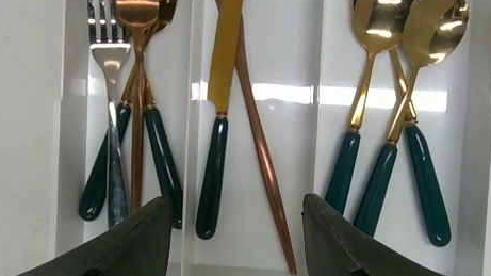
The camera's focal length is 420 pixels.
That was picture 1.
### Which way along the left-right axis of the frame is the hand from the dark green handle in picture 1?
Left

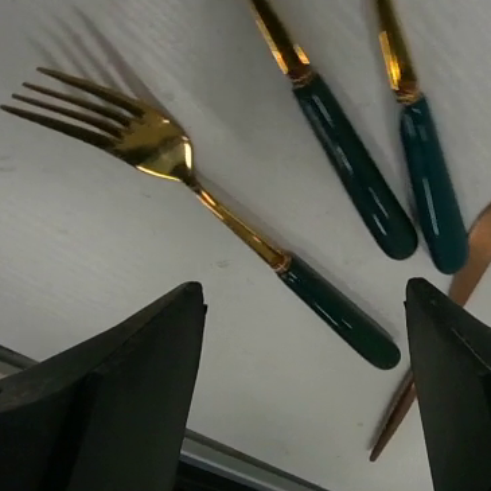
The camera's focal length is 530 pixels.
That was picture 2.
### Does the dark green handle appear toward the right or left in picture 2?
Right

